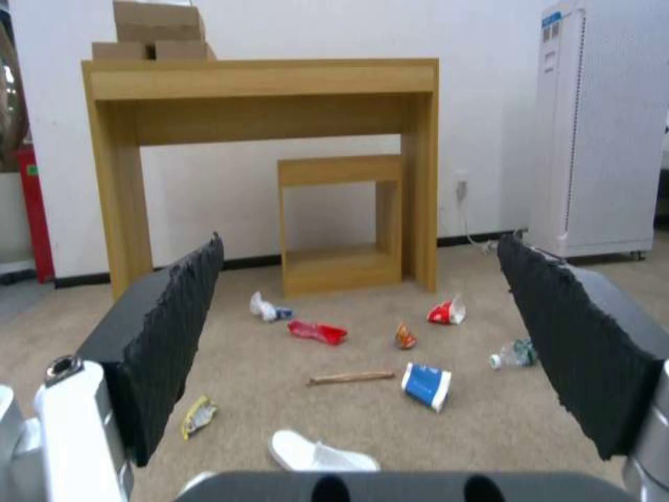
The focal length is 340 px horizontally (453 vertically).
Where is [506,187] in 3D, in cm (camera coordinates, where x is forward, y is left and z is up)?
(226.5, -115.2, 32.3)

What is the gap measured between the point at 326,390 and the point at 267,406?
6.57 inches

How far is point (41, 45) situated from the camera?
5.483 feet

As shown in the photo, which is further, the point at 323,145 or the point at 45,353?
the point at 323,145

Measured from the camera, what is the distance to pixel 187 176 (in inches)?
74.55

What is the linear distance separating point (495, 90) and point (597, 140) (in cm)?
67.0

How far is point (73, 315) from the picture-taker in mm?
1500

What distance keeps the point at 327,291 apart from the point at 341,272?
0.302 feet

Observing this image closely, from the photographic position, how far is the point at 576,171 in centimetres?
168.0

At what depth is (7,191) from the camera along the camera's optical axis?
1869 mm

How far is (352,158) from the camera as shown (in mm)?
1573

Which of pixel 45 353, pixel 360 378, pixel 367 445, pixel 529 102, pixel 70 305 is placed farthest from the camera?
pixel 529 102

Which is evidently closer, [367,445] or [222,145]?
[367,445]

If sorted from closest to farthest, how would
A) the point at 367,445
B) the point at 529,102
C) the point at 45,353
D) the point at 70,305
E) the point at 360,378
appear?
the point at 367,445 → the point at 360,378 → the point at 45,353 → the point at 70,305 → the point at 529,102

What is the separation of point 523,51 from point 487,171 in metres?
0.615

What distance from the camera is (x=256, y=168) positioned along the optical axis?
6.430ft

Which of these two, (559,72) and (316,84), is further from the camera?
(559,72)

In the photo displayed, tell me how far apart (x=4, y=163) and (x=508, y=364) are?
2742 mm

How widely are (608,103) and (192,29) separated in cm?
193.2

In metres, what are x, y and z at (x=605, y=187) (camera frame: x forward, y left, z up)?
(1.711, -1.387, 0.245)

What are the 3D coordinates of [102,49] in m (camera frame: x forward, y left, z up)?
(1.225, 0.867, 0.556)

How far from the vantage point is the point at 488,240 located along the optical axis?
2.290 meters

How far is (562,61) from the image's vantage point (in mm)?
1673
